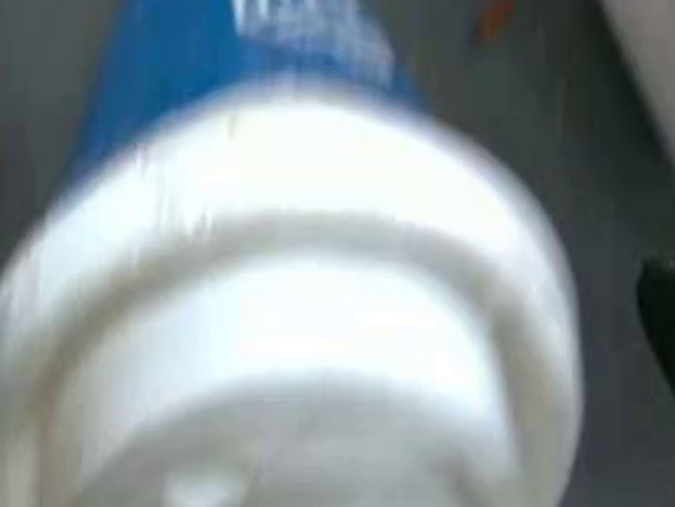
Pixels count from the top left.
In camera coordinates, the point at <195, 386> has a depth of 9.6 cm.
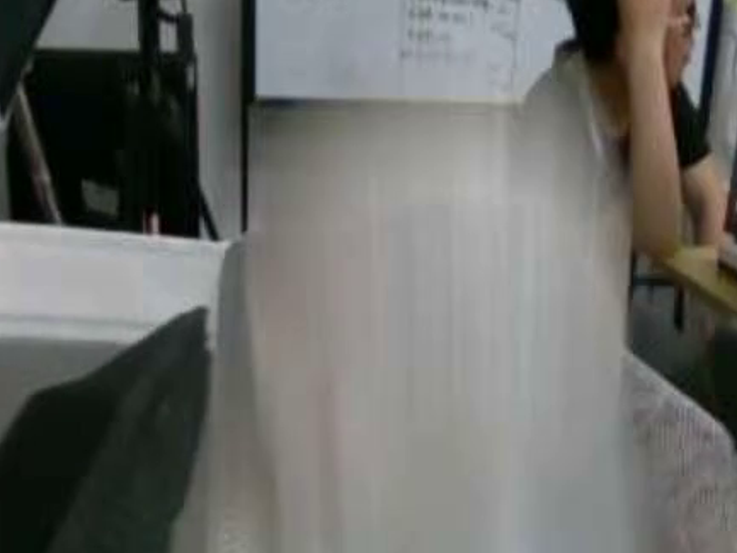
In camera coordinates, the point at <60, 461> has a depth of 10.0 cm.
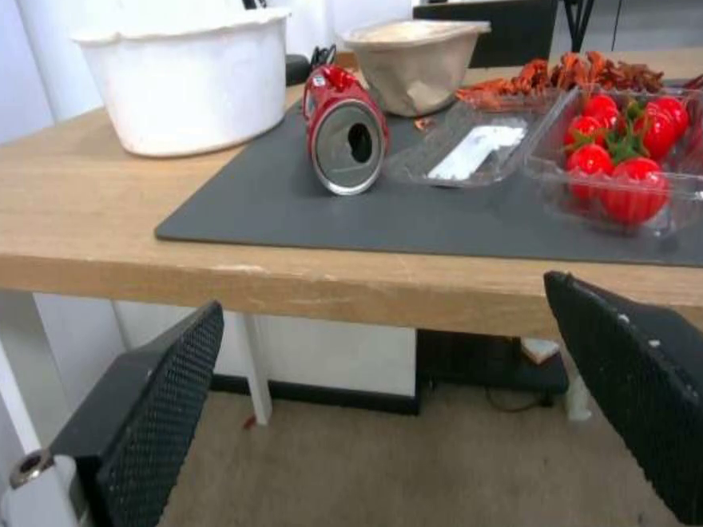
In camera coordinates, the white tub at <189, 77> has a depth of 36.0 cm.
